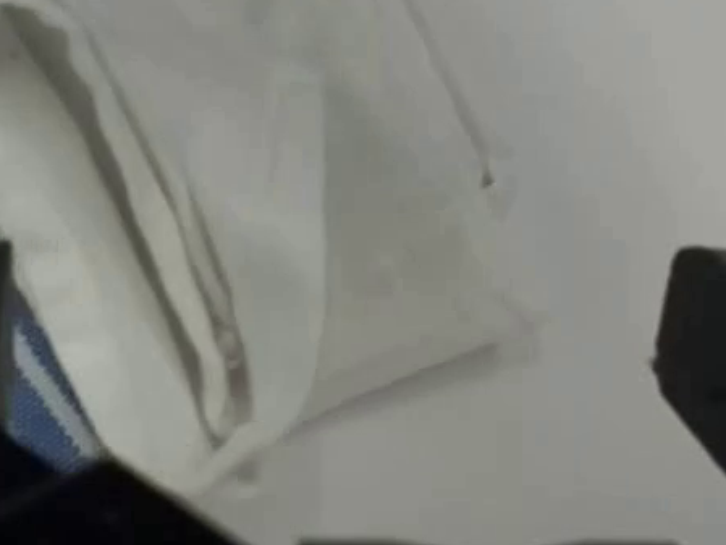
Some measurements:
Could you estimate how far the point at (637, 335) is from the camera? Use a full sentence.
The range from the camera to the point at (637, 335) is 33.2 centimeters.
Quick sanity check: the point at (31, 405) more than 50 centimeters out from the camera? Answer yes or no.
no
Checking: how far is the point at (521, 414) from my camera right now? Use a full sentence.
By my estimate, the point at (521, 414) is 32.9 centimeters from the camera.
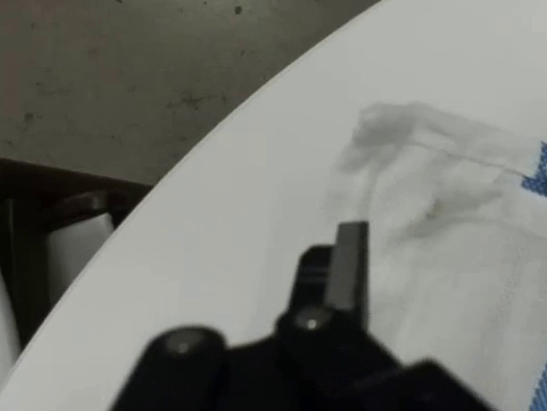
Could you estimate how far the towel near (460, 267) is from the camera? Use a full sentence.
The range from the camera to the towel near (460, 267) is 26.2 centimeters.
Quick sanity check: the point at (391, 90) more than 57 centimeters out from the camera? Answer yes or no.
no
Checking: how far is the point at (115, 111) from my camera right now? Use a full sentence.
By my estimate, the point at (115, 111) is 130.8 centimeters from the camera.
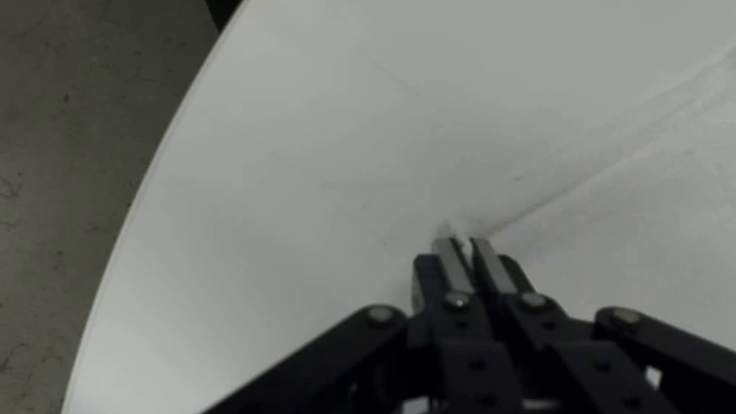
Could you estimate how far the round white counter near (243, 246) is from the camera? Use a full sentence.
The range from the camera to the round white counter near (243, 246) is 17.7 centimeters.
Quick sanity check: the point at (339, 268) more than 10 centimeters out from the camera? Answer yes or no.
yes
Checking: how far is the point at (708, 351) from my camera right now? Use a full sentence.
By my estimate, the point at (708, 351) is 11.1 centimeters from the camera.
